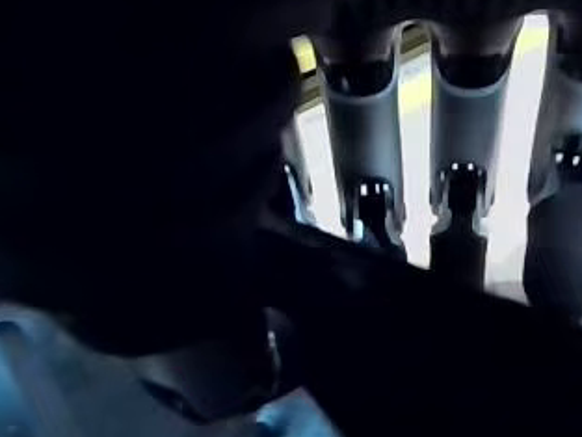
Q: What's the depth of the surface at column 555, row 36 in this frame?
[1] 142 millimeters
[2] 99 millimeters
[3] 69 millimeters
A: 2
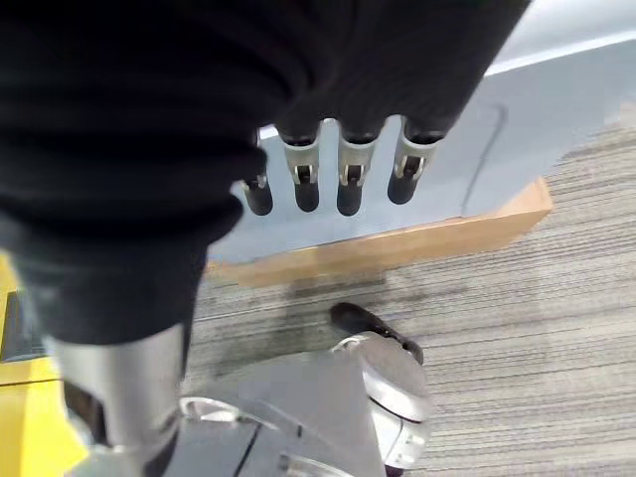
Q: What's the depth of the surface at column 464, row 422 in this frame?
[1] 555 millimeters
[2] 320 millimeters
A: 1
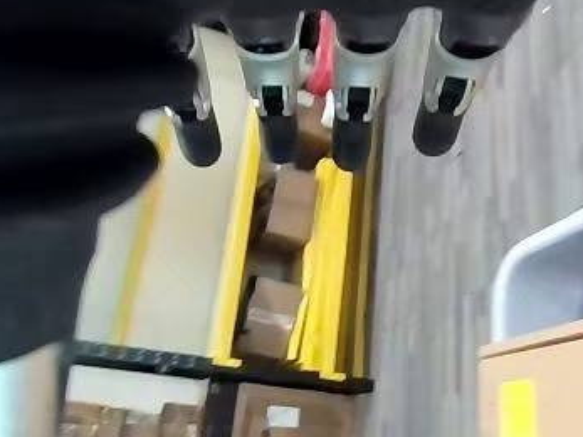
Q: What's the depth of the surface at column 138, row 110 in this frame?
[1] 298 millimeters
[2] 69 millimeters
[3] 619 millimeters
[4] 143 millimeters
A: 2
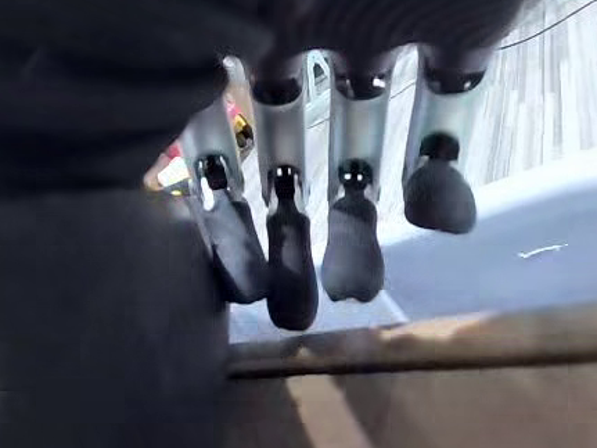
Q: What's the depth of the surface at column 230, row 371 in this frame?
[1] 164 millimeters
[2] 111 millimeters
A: 2
